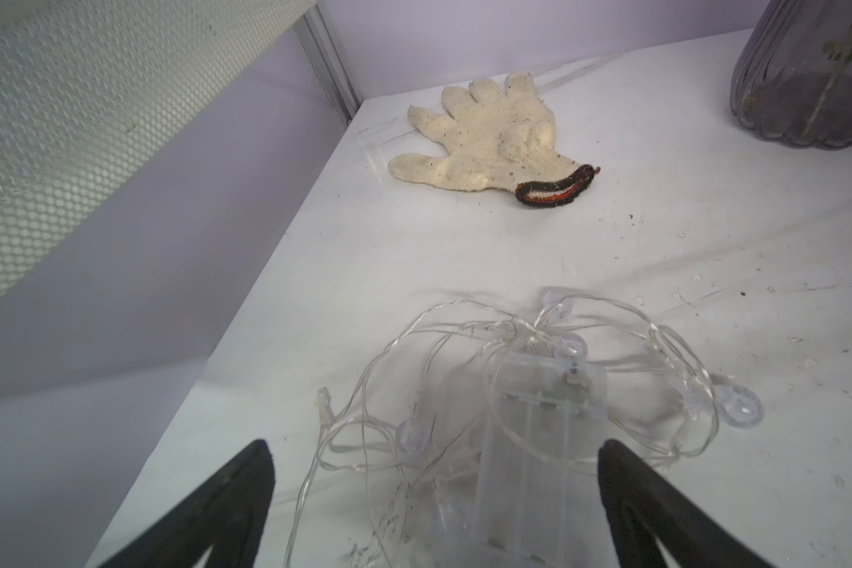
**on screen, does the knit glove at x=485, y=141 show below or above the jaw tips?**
Above

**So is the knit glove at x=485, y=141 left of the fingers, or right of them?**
Right

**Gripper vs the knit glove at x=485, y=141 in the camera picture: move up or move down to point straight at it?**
Up

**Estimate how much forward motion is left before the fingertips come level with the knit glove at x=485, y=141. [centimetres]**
25.3 cm

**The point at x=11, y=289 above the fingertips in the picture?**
Yes

